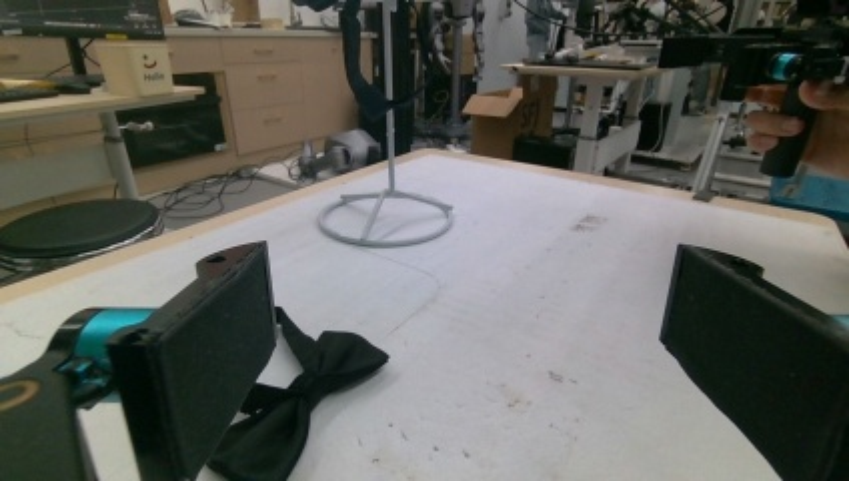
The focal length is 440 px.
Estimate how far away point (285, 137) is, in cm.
299.5
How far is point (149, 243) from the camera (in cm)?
42.2
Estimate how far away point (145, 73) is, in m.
1.325
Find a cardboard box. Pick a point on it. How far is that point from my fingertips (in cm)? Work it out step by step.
Where the fingertips would meet: at (461, 269), depth ≈ 11.4 cm
Cardboard box: at (135, 69), depth ≈ 129.7 cm
Ahead = object depth − fingertip depth = 129.7 − 11.4 = 118.3 cm
Right of the fingertips ≈ -88.1 cm
Down from the fingertips ≈ -52.2 cm
Distance = √(ahead² + right² + down²) = √(118.3² + (-88.1)² + (-52.2)²) = 156.5 cm
